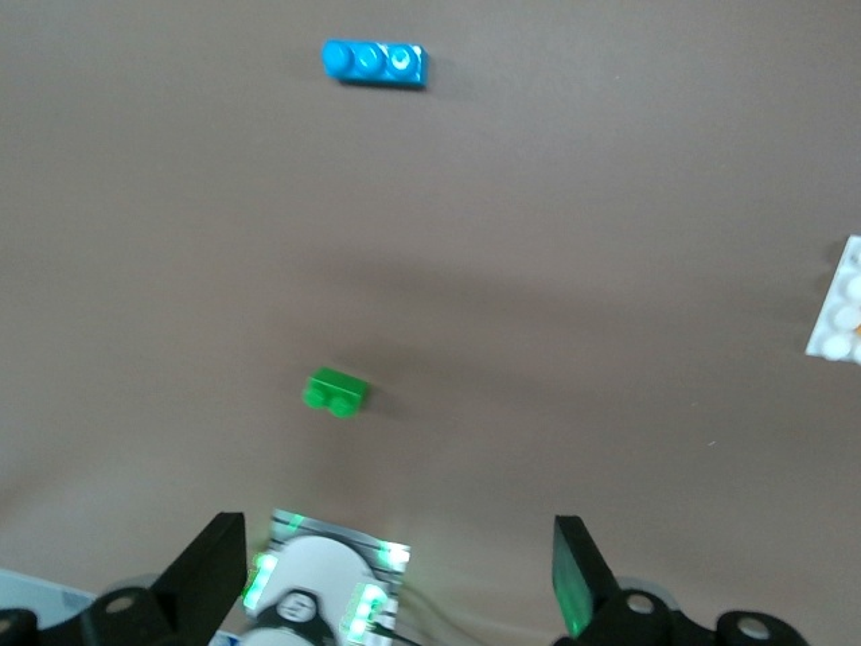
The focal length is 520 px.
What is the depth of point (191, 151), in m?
0.584
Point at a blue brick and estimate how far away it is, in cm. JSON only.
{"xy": [351, 61], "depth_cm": 49.2}
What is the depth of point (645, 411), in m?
0.605
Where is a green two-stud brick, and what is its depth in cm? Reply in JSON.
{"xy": [337, 390], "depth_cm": 61.1}
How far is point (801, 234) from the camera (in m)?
0.520
